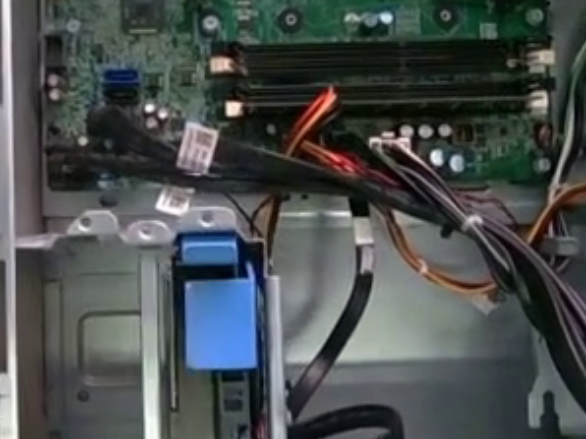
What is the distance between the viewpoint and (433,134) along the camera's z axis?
1.249ft

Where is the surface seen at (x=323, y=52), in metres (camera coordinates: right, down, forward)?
(0.014, -0.079, 0.369)

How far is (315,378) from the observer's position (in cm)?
34.8

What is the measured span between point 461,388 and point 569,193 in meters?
0.110

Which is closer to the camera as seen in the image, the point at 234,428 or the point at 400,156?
the point at 234,428

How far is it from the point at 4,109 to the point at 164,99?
0.157 metres

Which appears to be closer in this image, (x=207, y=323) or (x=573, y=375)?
(x=207, y=323)

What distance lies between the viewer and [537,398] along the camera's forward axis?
1.129ft

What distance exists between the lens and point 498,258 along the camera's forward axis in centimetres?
31.5

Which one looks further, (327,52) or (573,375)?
(327,52)

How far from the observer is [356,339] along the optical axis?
1.300 ft

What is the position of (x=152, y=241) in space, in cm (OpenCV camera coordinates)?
(-4.2, 0.6, 22.8)

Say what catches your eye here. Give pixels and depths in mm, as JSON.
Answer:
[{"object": "disk", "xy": [221, 345], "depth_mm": 232}]

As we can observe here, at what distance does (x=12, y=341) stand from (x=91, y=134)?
16.1 centimetres

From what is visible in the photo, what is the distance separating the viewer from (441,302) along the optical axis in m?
0.401

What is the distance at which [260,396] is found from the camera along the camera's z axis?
24.1cm

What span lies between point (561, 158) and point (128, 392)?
9.20 inches

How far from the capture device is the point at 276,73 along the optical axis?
0.365 metres
